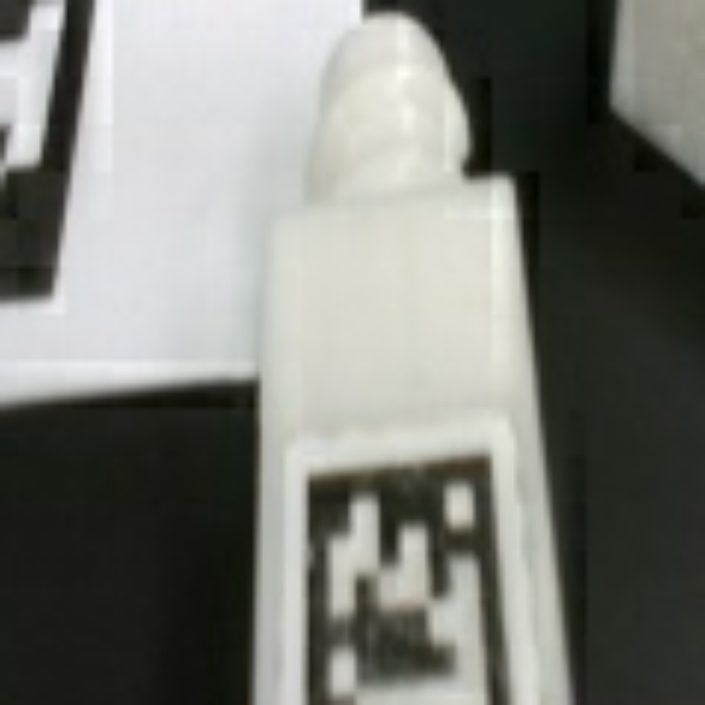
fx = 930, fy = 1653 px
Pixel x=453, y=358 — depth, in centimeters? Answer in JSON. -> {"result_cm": 10.2}
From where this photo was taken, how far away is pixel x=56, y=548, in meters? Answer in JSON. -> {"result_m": 0.134}
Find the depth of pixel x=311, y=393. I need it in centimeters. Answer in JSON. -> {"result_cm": 10.2}
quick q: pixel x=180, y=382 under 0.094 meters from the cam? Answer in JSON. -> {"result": false}
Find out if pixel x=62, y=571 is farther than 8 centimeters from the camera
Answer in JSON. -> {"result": true}
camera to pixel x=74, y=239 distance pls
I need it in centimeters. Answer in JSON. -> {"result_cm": 15.5}
